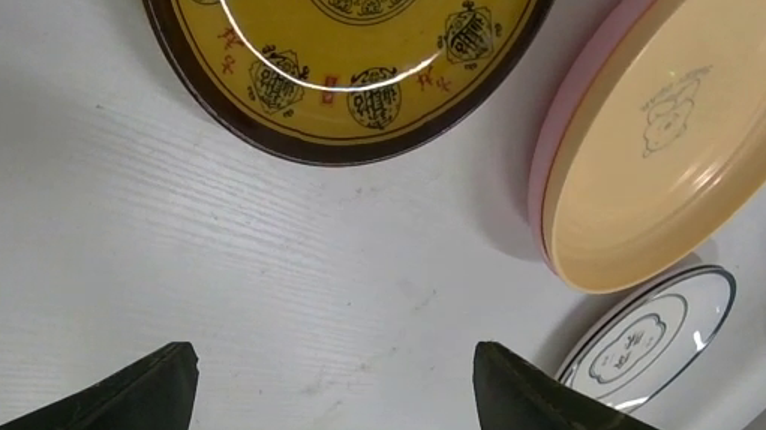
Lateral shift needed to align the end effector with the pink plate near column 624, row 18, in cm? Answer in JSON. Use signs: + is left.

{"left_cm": -11.3}

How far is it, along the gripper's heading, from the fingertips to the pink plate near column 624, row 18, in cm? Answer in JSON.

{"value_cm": 14.5}

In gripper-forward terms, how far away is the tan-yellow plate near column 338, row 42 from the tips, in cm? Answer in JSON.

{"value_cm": 11.3}

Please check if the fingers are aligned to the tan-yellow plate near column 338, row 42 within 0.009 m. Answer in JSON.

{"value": false}

